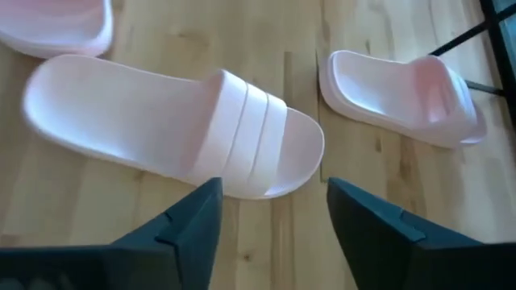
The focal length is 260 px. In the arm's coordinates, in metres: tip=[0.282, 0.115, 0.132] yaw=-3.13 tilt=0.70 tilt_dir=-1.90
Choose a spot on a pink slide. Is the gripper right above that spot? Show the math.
Pink slide: pixel (409, 97)
Spot straight below the gripper: (227, 208)
Error right in the picture ~ 0.223 m
Error up in the picture ~ 0.137 m
Picture right, in the arm's axes = (cos(yaw), sin(yaw)) = (cos(-3.13), sin(-3.13)) = (-1.000, -0.012)
Picture up, in the arm's axes = (-sin(yaw), cos(yaw)) = (0.012, -1.000)
Move = error right * picture right + error up * picture up = 0.223 * (-1.000, -0.012) + 0.137 * (0.012, -1.000) = (-0.221, -0.140) m
New position = tip + move = (0.282, 0.115) + (-0.221, -0.140) = (0.061, -0.025) m
Length of the move = sqrt((-0.221)**2 + (-0.140)**2) = 0.262 m
Lined up (within 0.02 m)? 0.262 >= 0.02, so no
